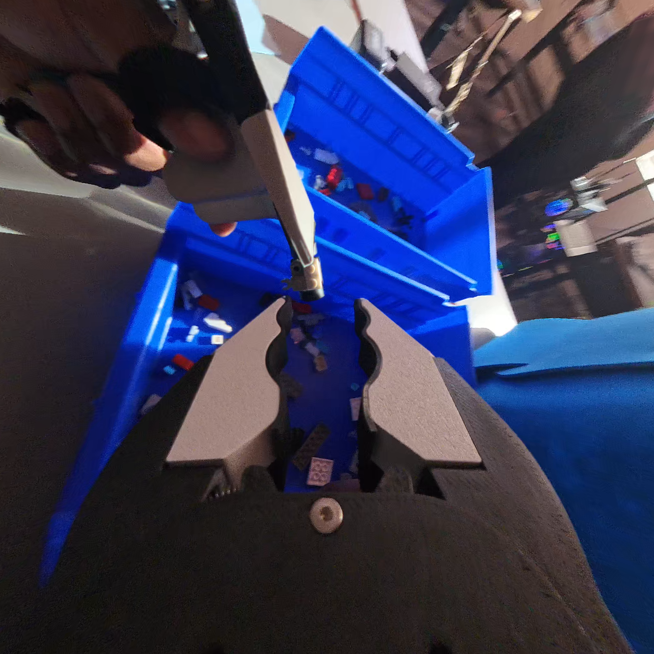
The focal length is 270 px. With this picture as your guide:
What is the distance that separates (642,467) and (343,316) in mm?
255

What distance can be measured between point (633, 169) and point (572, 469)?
12.509 feet

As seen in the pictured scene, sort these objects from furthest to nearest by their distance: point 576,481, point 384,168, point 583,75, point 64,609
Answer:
1. point 583,75
2. point 384,168
3. point 576,481
4. point 64,609

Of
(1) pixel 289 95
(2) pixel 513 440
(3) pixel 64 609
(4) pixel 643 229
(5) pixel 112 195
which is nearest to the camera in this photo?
(3) pixel 64 609

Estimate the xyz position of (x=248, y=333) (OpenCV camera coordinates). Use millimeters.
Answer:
(-30, 2, 105)

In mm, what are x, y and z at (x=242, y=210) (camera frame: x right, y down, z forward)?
(-49, -68, 159)

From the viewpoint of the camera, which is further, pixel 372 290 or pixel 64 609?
pixel 372 290

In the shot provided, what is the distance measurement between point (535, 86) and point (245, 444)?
392.8 centimetres

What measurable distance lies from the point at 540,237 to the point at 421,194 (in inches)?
77.91

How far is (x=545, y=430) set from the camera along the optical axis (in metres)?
0.21

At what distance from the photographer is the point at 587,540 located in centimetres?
20.1

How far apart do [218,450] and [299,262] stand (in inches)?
4.06

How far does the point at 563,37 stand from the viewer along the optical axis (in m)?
2.30

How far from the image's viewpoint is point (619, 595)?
193 mm

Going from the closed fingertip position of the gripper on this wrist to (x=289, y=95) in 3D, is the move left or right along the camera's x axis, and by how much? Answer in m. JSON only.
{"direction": "left", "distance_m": 0.042}

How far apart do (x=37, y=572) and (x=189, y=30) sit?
1.012ft

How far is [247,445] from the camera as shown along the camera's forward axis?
6.6cm

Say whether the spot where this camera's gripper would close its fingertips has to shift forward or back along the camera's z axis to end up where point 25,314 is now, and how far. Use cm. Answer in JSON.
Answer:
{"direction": "forward", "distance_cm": 4.7}

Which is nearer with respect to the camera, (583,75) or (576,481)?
(576,481)

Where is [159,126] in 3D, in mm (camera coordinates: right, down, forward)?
(-70, -84, 115)

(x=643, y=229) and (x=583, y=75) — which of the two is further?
(x=643, y=229)

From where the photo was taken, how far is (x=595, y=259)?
60.61 inches

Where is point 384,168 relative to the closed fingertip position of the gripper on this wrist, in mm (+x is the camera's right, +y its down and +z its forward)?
(88, -222, 256)

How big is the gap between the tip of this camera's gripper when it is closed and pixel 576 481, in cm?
22.8

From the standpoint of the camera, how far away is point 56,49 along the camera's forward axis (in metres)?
0.11

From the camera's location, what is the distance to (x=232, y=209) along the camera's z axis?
0.16m

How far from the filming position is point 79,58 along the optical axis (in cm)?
11.1
